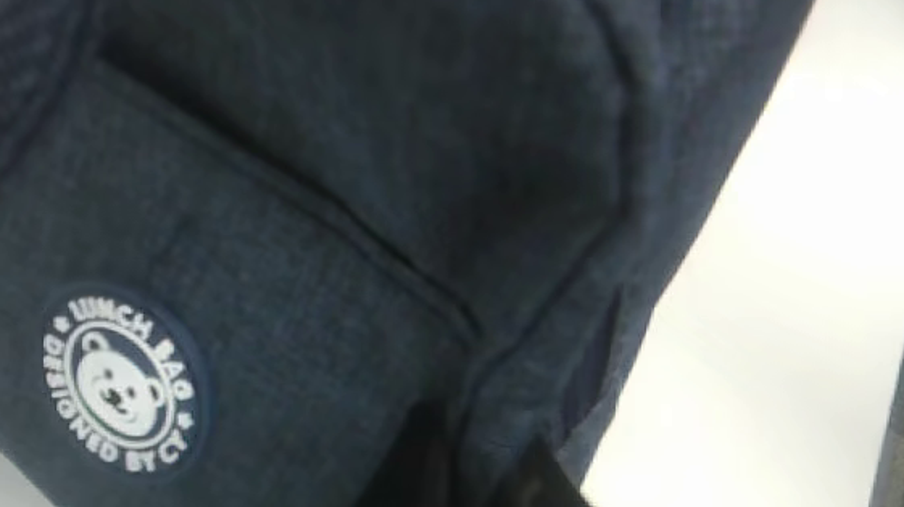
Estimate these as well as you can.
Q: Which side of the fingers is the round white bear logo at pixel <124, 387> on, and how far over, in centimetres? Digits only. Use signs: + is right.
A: -5.6
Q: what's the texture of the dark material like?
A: it looks like a woven fabric with a slightly mottled, denim-like texture.
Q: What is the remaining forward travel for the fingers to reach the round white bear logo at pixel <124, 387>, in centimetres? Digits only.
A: 1.2
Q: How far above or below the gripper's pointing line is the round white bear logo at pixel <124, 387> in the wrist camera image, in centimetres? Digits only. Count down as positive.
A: -0.7
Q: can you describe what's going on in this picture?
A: it's a blurry close-up of a dark navy fabric lunch bag with a round bear logo, lying on a white surface, with dark gripper tips at the bottom edge.
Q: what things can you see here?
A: a dark blue lunch bag with a bear badge, a white surface, and dark gripper tips.
